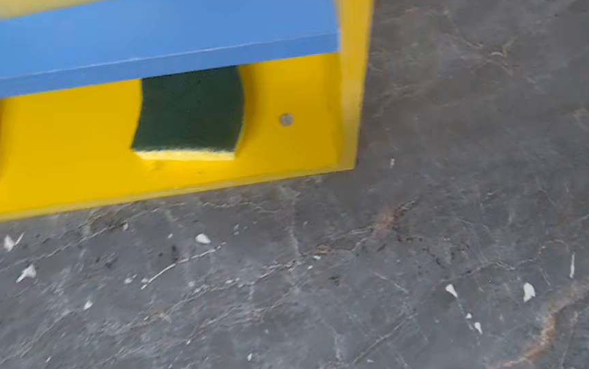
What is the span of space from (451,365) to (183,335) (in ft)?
0.527

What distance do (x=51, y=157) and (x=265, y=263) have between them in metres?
0.159

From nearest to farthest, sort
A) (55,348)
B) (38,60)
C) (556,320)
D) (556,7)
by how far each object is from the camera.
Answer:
1. (38,60)
2. (556,320)
3. (55,348)
4. (556,7)

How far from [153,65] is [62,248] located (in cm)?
17.9

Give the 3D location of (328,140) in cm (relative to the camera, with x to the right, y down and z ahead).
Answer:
(2.3, -2.8, 31.1)

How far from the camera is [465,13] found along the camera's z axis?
347 millimetres

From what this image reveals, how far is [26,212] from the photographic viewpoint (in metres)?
0.317

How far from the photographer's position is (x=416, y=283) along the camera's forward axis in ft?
0.947

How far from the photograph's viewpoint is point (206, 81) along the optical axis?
1.000 ft

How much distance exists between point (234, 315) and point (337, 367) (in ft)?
0.225

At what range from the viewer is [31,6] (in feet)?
0.626

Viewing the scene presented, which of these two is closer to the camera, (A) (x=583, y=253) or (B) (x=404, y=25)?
(A) (x=583, y=253)

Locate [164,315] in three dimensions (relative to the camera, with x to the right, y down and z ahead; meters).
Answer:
(-0.078, 0.074, 0.297)

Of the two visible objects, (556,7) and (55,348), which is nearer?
(55,348)

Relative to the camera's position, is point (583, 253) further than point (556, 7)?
No

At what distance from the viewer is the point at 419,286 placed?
288 millimetres

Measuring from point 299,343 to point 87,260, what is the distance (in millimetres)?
145

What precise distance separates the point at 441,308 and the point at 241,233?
134 millimetres

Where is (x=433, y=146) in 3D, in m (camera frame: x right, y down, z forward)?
(0.097, -0.025, 0.315)

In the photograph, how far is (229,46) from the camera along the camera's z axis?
0.183 metres

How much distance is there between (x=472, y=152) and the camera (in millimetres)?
311

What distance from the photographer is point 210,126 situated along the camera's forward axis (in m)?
0.298

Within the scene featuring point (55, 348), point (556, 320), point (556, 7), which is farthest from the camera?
point (556, 7)
